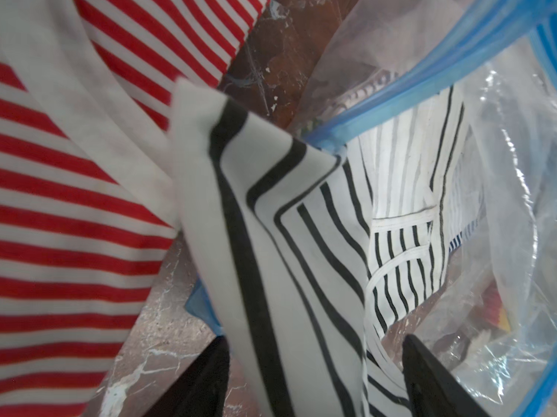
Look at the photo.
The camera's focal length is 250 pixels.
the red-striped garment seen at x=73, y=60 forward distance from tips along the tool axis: 3 centimeters
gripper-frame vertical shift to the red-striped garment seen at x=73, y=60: Up by 9 centimeters
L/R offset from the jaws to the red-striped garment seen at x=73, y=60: Left by 8 centimeters
